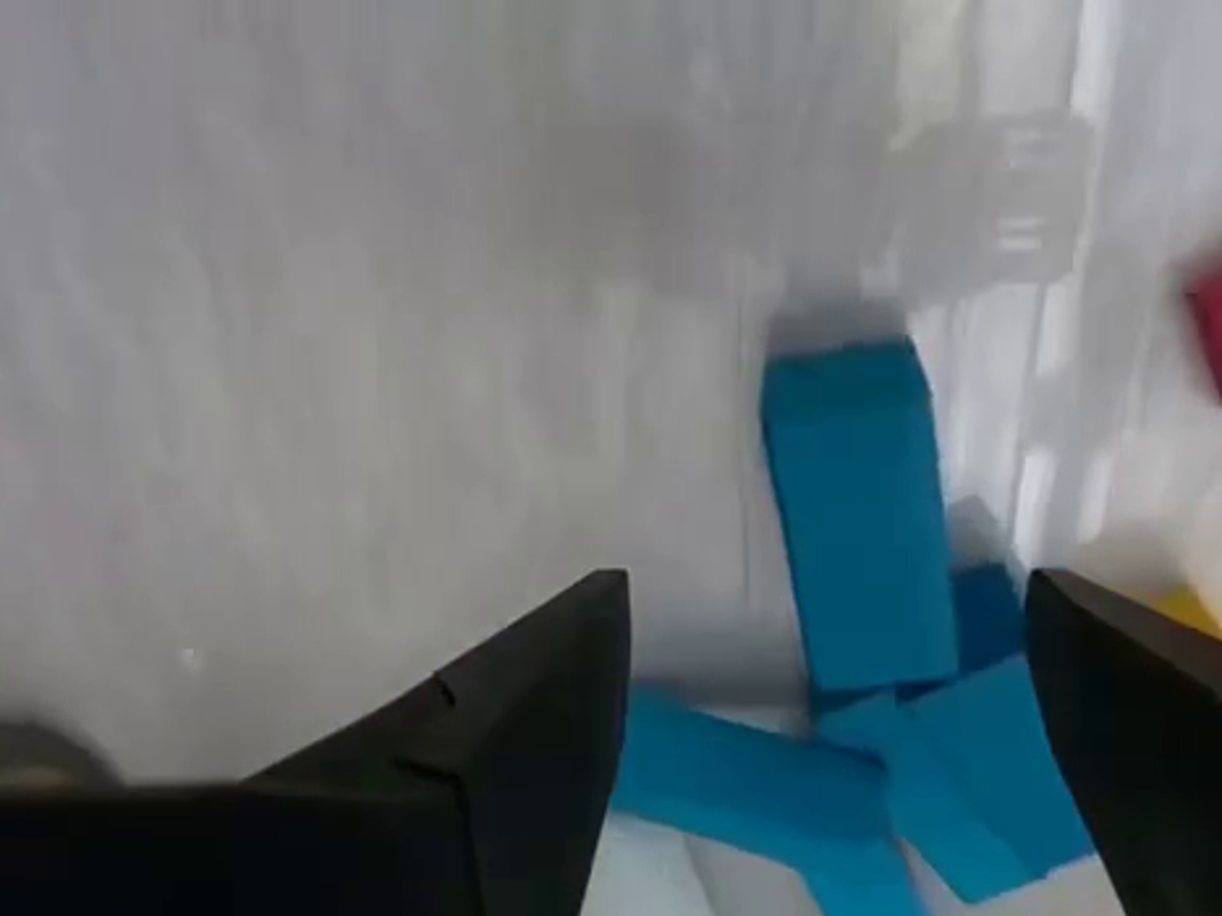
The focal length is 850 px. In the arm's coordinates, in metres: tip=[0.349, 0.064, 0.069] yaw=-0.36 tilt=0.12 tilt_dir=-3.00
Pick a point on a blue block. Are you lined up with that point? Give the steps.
Blue block: at (846, 401)
Going straight down, the gripper lands at: (827, 474)
Error right in the picture ≈ 0.003 m
Error up in the picture ≈ 0.013 m
Picture right, in the arm's axes = (cos(yaw), sin(yaw)) = (cos(-0.36), sin(-0.36)) = (0.936, -0.352)
Picture up, in the arm's axes = (-sin(yaw), cos(yaw)) = (0.352, 0.936)
Move = error right × picture right + error up × picture up = 0.003 × (0.936, -0.352) + 0.013 × (0.352, 0.936) = (0.007, 0.011) m
New position = tip + move = (0.349, 0.064) + (0.007, 0.011) = (0.356, 0.075) m
Length of the move = √(0.007² + 0.011²) = 0.013 m
Lined up (within 0.02 m)? 0.013 < 0.02, so yes
